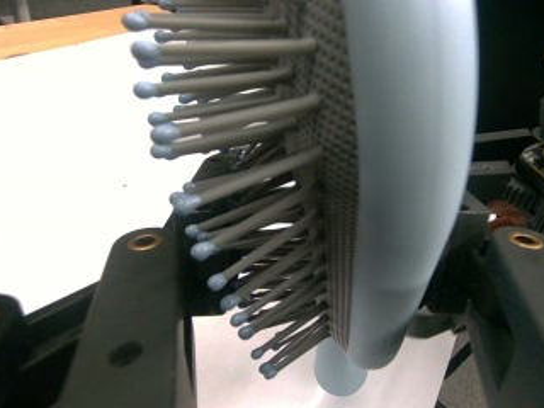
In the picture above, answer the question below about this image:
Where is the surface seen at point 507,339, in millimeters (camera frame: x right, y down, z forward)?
(47, 27, 70)

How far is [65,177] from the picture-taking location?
307mm

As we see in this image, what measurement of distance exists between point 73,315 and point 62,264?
0.688 ft

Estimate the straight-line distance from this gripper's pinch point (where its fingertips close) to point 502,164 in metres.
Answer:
0.129

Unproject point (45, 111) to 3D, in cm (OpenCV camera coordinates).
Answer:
(-20.8, -8.5, 35.3)

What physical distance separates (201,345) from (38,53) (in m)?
0.364

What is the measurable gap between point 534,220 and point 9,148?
372mm

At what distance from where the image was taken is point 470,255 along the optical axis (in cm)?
8.1

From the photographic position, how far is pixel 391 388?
250 mm

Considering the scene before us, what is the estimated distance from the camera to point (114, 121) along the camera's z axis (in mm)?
366

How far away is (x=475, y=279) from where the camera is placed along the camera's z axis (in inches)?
3.14

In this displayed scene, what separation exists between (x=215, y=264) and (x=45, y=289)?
0.210 metres

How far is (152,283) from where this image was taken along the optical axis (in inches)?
2.70

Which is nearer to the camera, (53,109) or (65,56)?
(53,109)

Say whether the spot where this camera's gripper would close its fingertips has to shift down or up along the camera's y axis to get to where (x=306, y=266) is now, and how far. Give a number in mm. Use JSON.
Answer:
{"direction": "down", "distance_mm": 18}

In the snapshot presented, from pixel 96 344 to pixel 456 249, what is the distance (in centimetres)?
7.4

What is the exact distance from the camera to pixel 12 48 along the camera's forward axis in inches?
17.00

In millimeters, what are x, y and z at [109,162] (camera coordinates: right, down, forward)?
(-140, -36, 329)

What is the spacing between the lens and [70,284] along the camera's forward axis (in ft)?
0.818

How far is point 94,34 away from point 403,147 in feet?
1.795

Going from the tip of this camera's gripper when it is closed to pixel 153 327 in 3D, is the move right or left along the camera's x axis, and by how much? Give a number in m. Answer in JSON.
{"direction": "left", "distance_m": 0.031}

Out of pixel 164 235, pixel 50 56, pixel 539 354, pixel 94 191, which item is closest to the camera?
pixel 539 354

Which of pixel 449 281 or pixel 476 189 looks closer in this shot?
pixel 449 281

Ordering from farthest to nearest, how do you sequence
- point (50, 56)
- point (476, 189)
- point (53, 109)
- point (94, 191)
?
point (50, 56) > point (53, 109) > point (94, 191) > point (476, 189)

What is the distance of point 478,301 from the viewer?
7.8cm

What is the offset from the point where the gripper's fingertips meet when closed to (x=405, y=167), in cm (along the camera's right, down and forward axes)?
(0.7, -0.1, -5.4)

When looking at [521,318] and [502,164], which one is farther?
[502,164]
